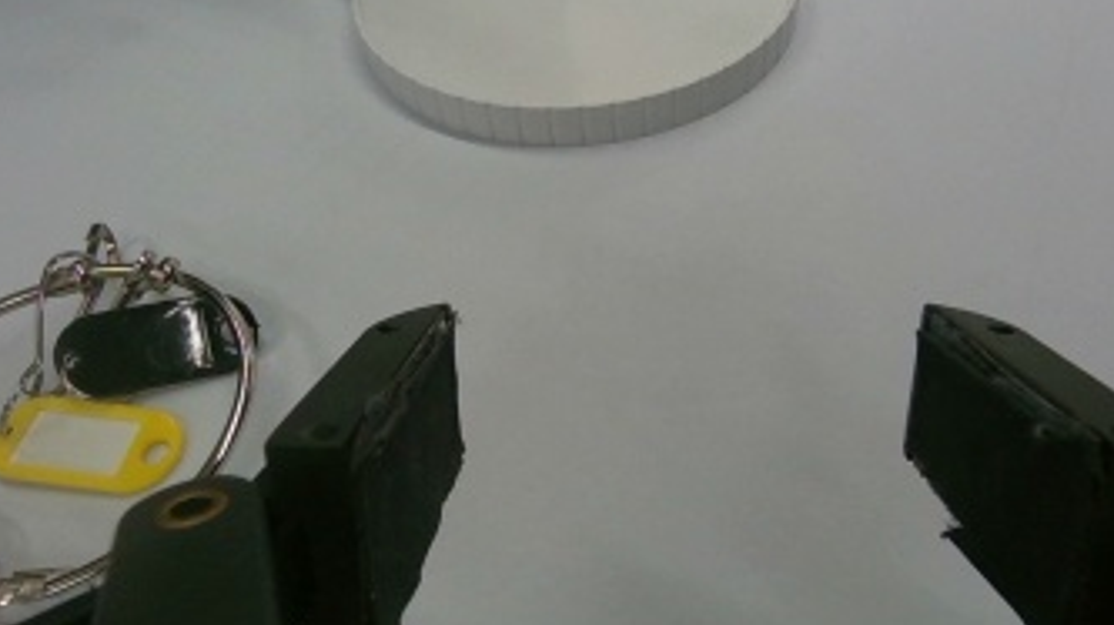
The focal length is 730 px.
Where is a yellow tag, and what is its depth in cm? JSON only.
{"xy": [91, 446], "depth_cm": 17.9}
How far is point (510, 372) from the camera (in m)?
0.192
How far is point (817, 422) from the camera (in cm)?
18.0
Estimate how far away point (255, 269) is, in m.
0.215
